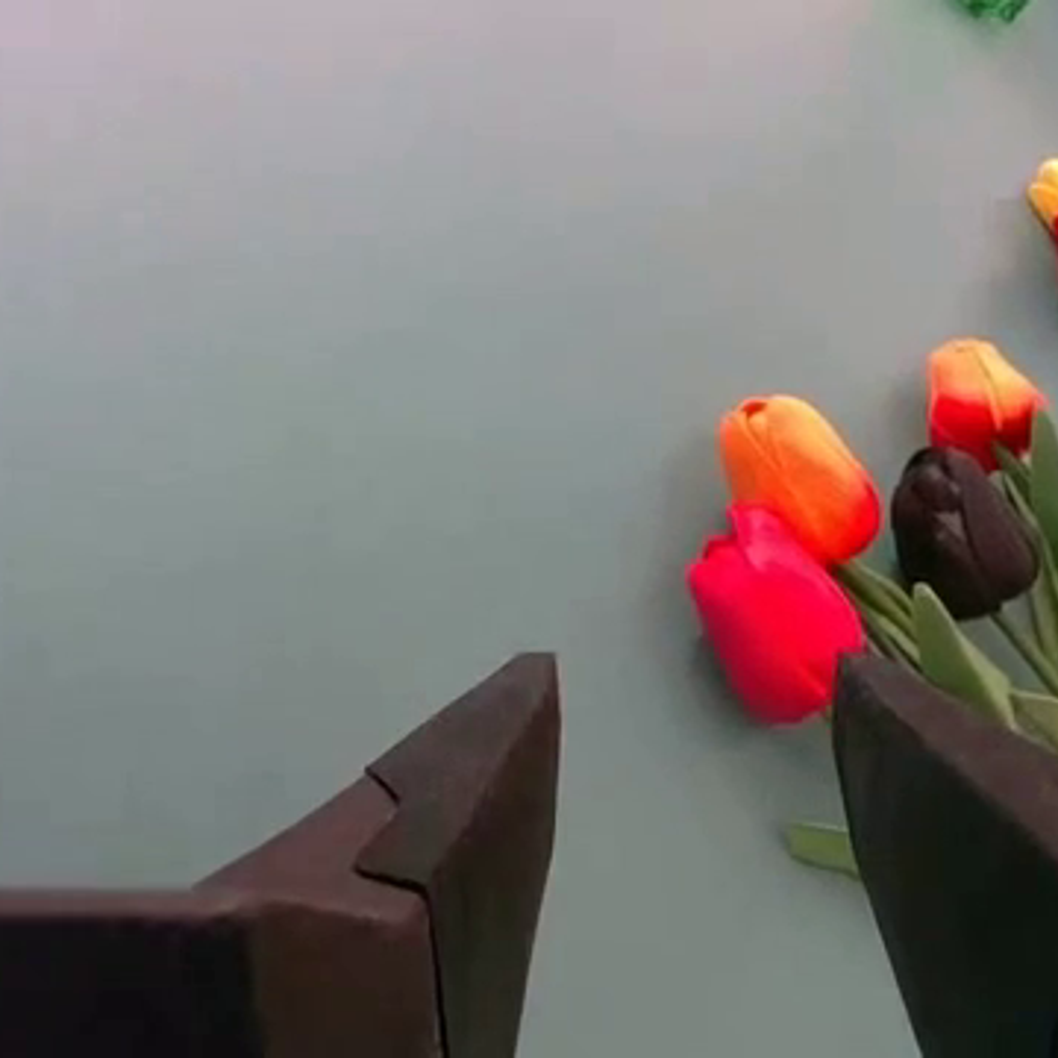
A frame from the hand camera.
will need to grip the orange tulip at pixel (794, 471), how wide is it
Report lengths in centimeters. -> Looks like 2.4 cm.
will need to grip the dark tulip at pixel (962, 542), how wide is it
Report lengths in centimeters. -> Looks like 3.2 cm.
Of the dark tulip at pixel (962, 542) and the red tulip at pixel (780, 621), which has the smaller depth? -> It looks like the red tulip is nearer.
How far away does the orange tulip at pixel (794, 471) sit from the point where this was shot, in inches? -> 8.8 in.
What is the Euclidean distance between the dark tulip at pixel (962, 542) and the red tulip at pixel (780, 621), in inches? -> My estimate is 2.7 in.
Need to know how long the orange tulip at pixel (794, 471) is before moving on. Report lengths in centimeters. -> Somewhere around 4.4 cm.
